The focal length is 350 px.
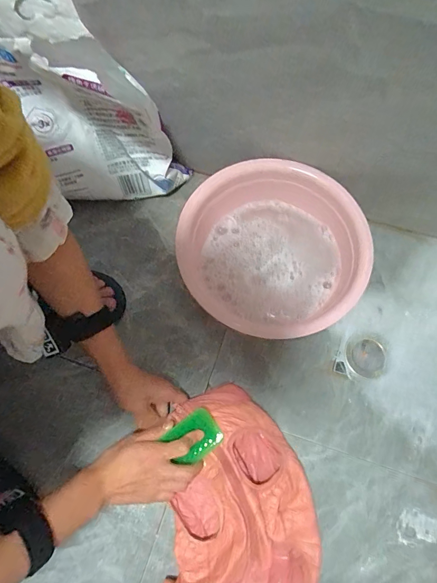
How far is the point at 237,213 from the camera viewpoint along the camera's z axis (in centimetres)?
60.0

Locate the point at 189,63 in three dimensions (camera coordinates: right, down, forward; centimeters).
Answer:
(-3.6, -30.0, 47.1)

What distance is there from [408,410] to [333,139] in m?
0.415

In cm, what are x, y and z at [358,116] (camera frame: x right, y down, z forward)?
(18.2, -22.3, 44.2)

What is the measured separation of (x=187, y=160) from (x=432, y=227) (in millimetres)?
444

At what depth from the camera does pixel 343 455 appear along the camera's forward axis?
0.492 metres

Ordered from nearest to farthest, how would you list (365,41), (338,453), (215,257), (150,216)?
(365,41), (338,453), (215,257), (150,216)

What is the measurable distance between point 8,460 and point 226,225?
0.483 meters

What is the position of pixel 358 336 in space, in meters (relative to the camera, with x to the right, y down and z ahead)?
(0.232, 0.075, 0.551)

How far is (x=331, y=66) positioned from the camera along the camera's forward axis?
1.279 ft

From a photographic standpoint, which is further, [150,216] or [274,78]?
[150,216]

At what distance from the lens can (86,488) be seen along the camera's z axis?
0.407 m

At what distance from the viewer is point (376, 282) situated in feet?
1.903

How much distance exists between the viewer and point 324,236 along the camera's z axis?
0.583 metres

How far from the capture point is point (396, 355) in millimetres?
533

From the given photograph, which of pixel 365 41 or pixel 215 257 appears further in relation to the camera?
pixel 215 257

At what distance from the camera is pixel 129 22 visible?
444mm

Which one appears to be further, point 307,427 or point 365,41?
point 307,427

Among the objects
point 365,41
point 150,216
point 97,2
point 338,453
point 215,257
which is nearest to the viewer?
point 365,41

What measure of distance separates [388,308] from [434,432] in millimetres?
200

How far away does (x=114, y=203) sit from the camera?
647 millimetres

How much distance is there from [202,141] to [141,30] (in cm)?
17.9

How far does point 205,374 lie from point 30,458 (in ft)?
0.914
